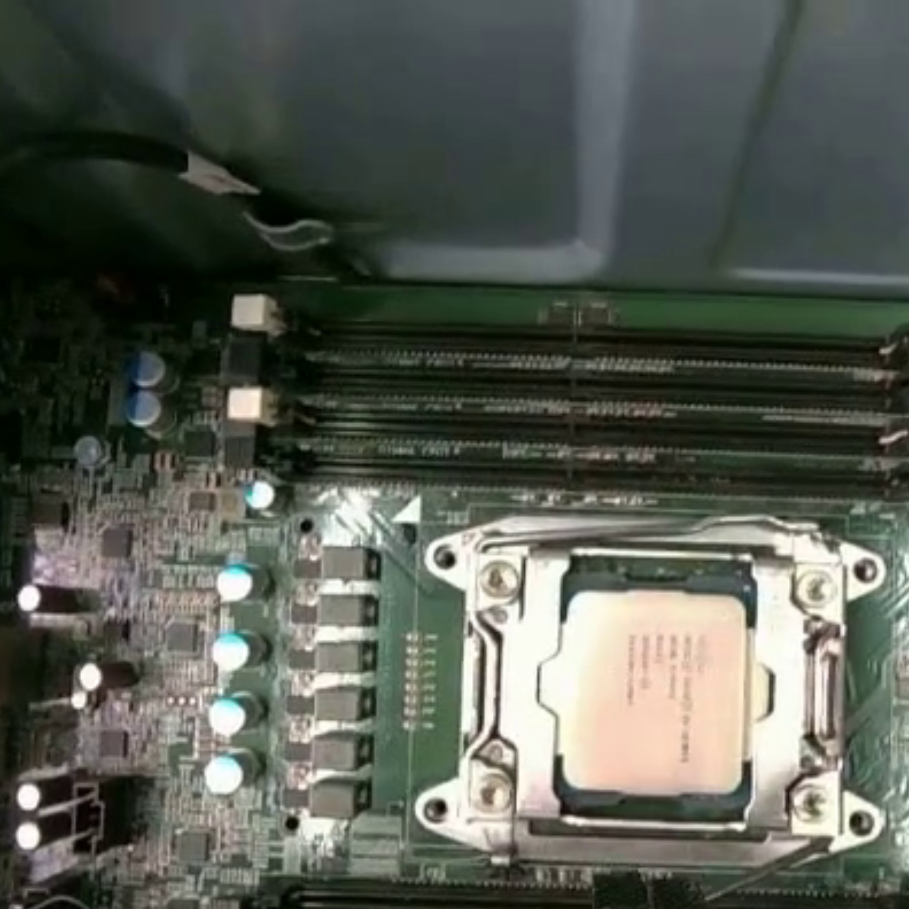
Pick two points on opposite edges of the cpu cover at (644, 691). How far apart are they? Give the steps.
True size ≈ 8.3 cm
Opposite edges: (461, 689), (842, 694)
Apparent size = sqrt((842 - 461)^2 + (694 - 689)^2) = 381 px
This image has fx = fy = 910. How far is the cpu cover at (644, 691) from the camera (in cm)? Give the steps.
Distance from the camera = focal length * true size / apparent size = 910 * 8.3 / 381 = 19.8 cm
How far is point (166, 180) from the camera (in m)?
0.165
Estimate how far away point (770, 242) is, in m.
0.186
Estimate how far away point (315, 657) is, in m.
0.201
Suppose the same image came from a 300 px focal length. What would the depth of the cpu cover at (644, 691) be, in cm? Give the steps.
Distance from the camera = focal length * true size / apparent size = 300 * 8.3 / 381 = 6.5 cm
